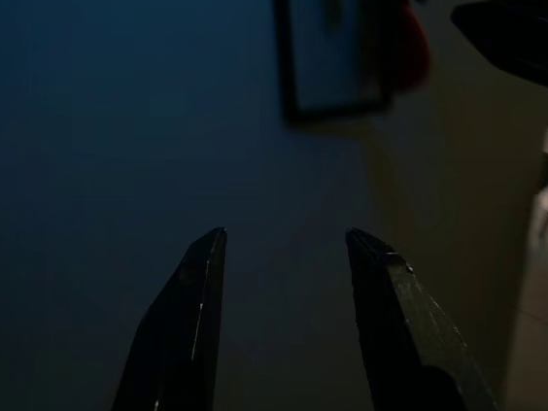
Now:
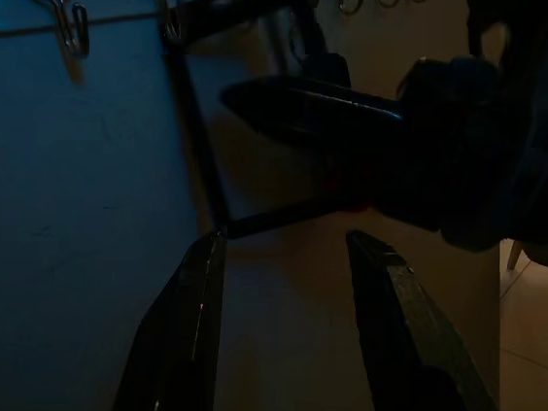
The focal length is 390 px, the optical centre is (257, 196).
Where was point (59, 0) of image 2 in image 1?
out of view
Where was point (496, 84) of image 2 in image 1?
out of view
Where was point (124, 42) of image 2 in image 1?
out of view
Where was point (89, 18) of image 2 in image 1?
out of view
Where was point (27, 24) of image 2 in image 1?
out of view
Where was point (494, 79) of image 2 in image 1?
out of view
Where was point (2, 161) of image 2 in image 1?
out of view
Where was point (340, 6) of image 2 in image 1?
out of view
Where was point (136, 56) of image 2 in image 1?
out of view
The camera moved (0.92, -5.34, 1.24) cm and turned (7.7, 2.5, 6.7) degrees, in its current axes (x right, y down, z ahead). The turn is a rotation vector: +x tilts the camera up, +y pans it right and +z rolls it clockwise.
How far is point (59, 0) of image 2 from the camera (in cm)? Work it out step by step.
In image 1: out of view, so can't triangulate
Estimated depth ≈ 14.4 cm
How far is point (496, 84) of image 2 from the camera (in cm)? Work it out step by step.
In image 1: out of view, so can't triangulate
Estimated depth ≈ 13.4 cm
